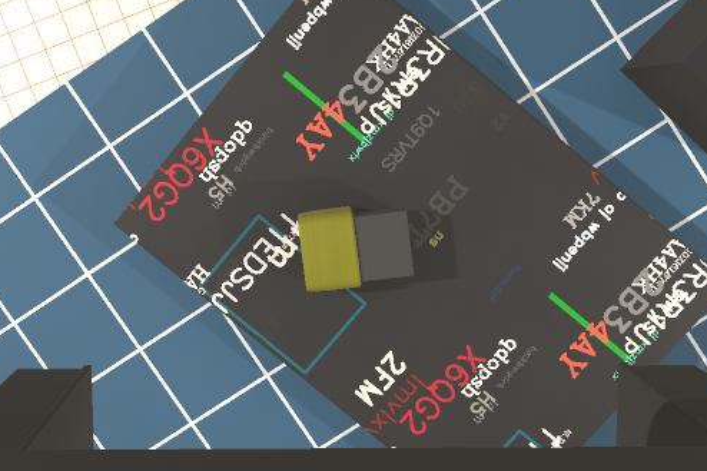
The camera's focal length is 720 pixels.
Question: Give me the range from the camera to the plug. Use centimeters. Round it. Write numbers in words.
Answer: Twenty-three centimetres.

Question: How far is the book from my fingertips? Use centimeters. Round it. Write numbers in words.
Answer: Fourteen centimetres.

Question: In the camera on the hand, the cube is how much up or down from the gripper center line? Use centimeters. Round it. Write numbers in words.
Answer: Six centimetres up.

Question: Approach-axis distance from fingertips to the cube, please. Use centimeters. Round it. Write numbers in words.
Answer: Ten centimetres.

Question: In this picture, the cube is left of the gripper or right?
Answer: Right.

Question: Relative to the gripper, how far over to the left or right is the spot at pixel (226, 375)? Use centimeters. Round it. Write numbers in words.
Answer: Three centimetres to the left.

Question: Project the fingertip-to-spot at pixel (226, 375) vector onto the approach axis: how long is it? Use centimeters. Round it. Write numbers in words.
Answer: Fifteen centimetres.

